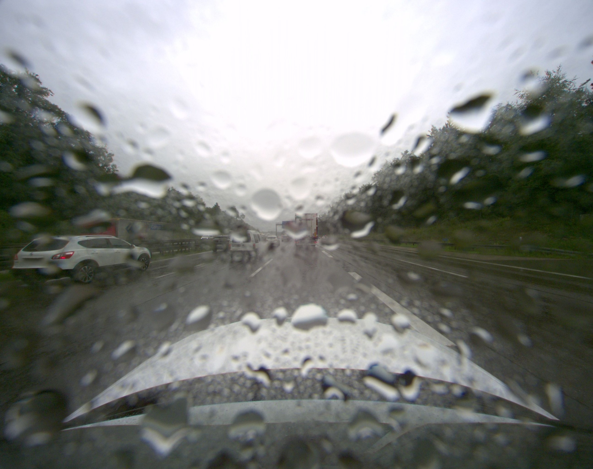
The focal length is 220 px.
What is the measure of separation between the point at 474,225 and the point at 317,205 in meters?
16.4

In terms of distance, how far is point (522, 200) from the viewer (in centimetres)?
1957

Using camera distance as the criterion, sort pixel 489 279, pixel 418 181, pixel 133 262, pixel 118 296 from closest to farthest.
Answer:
1. pixel 489 279
2. pixel 118 296
3. pixel 133 262
4. pixel 418 181

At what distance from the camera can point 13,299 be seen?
19.6 ft

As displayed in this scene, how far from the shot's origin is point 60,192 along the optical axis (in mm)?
39174

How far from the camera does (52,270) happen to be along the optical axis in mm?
6410

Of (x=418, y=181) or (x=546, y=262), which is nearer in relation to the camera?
(x=546, y=262)

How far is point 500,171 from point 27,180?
63094 mm

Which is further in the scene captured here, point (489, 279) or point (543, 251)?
point (543, 251)

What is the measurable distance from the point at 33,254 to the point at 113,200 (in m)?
74.1

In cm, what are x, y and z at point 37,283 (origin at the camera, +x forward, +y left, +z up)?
(637, 757, -144)

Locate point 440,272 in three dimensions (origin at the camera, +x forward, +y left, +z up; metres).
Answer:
(8.55, -5.38, -1.51)

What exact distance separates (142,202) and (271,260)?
75.5m

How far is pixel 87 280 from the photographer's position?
25.0 ft

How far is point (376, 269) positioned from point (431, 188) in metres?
32.6

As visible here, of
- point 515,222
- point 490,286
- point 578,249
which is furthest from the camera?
point 515,222

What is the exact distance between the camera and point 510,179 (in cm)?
2491

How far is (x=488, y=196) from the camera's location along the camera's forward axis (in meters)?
24.9

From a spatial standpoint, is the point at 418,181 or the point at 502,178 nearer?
the point at 502,178

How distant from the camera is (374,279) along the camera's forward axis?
24.5ft

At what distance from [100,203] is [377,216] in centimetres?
7065

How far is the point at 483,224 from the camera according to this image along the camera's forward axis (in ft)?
72.1

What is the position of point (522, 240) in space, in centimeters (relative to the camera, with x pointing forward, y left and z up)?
(1697, -1699, -54)
